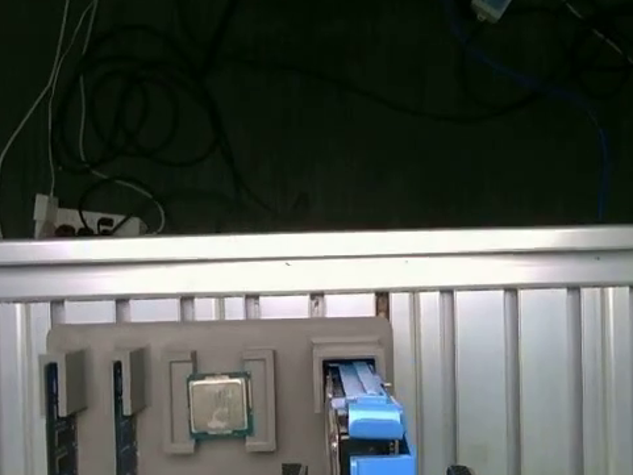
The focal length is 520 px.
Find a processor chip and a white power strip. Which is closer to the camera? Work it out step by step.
Processor chip: at (220, 413), depth ~ 29.7 cm
White power strip: at (50, 217), depth ~ 111.8 cm
Comparison: 29.7 < 111.8
Closer: processor chip
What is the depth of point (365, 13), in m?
1.14
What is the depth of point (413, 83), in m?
1.15
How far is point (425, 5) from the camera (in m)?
1.14
